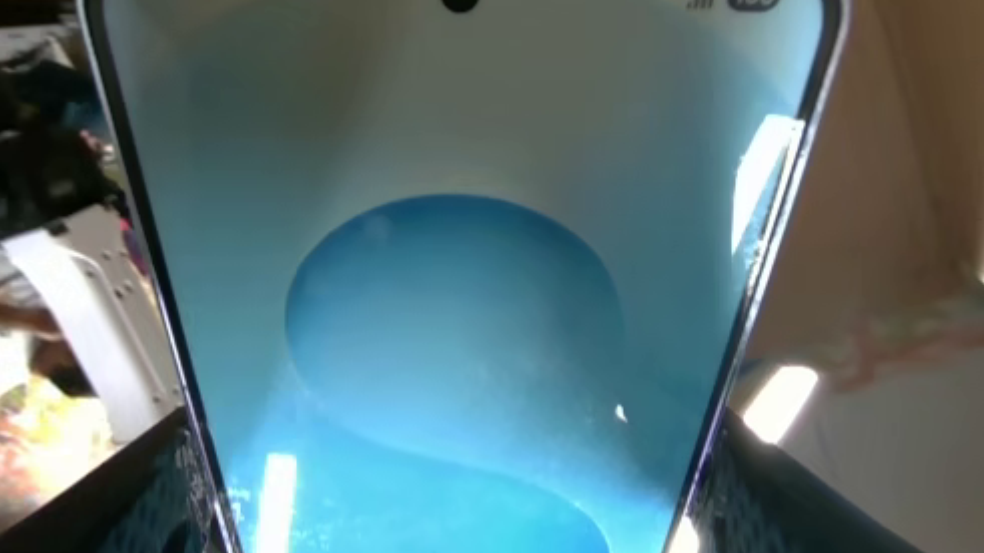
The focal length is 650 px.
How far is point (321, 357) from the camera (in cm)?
8.2
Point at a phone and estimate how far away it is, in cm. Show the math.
Location: (463, 123)
Opposite edges: (143, 240), (773, 253)
Apparent size = sqrt((773 - 143)^2 + (253 - 240)^2) = 630 px
Physical size ≈ 7.3 cm
Depth = focal length * physical size / apparent size = 650 * 7.3 / 630 = 7.5 cm
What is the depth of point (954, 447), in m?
1.373
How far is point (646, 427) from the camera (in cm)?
8.7
